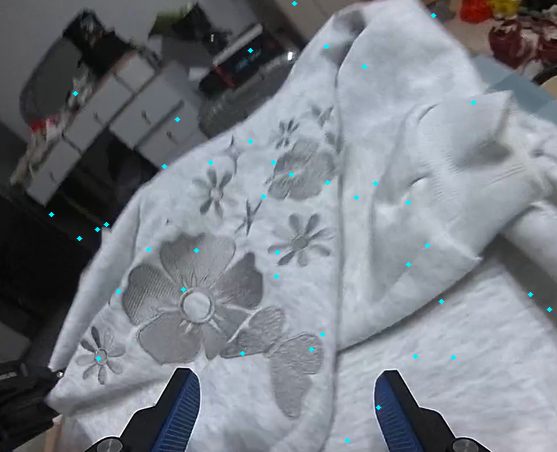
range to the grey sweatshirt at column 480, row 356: 14.1 centimeters
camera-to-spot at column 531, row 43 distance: 73.1 centimeters
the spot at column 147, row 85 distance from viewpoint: 135.6 centimeters
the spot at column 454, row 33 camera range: 123.6 centimeters
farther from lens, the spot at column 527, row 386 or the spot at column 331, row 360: the spot at column 331, row 360
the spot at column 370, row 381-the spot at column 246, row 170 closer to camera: the spot at column 370, row 381
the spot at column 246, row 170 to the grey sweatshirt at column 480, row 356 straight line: 20.8 centimeters
